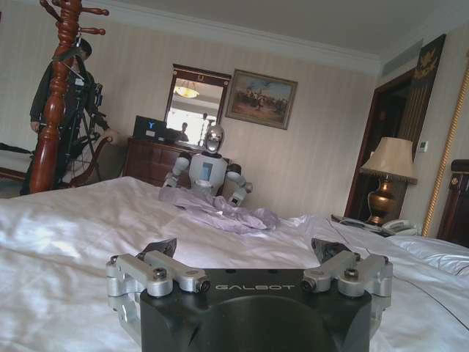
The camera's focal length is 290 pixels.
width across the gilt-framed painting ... 0.79m
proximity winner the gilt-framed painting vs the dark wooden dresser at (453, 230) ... the dark wooden dresser
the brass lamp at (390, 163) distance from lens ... 2.22m
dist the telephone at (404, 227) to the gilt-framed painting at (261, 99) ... 2.26m
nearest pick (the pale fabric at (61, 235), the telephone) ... the pale fabric
